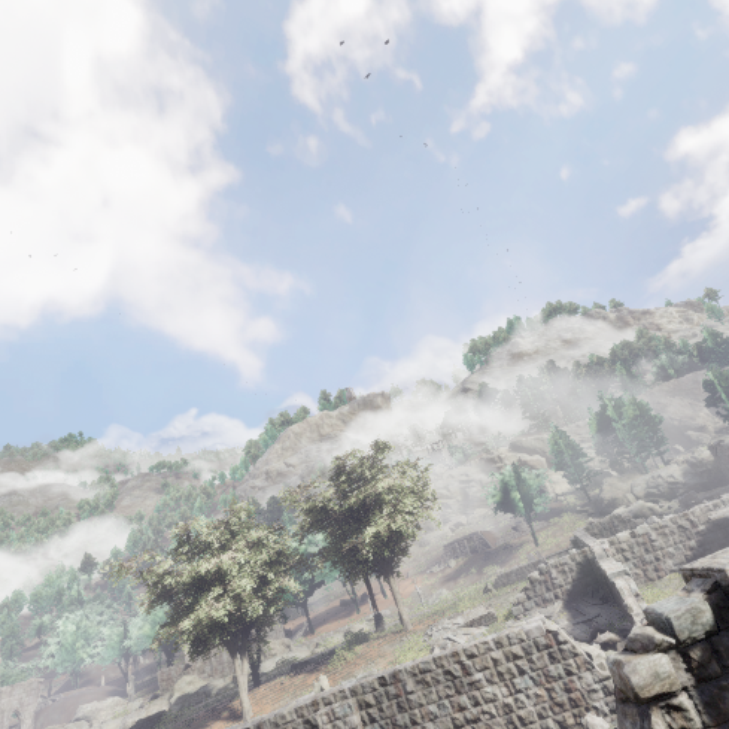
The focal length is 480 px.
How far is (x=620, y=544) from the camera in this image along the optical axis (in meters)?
21.6

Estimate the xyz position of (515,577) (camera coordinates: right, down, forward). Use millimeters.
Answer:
(10181, 14374, 30701)

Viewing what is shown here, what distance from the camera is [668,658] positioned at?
20.2ft

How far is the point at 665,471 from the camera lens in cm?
4685

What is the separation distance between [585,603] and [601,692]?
29.1ft

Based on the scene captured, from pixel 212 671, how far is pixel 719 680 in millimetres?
50171

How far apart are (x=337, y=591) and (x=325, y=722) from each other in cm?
6701

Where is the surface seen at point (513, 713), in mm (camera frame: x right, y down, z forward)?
(4467, 10376, 13549)

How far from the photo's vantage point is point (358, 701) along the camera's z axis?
15164 millimetres

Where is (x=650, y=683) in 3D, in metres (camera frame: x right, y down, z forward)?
(3.90, 4.36, 6.06)

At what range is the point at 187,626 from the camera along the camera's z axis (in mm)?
22582

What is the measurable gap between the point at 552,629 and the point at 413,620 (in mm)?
18324

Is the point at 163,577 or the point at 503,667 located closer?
the point at 503,667

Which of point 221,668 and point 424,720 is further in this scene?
point 221,668

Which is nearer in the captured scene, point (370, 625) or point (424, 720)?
point (424, 720)

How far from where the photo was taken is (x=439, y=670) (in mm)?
14538

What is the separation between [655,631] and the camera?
6.42m

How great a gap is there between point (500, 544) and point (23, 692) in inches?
2095

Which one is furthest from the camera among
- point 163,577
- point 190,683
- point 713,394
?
point 713,394

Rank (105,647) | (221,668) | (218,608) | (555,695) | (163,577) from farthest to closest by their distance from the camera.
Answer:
1. (105,647)
2. (221,668)
3. (163,577)
4. (218,608)
5. (555,695)

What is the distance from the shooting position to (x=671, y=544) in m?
20.9

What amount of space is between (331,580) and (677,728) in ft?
179

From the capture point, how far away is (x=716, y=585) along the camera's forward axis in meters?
6.49
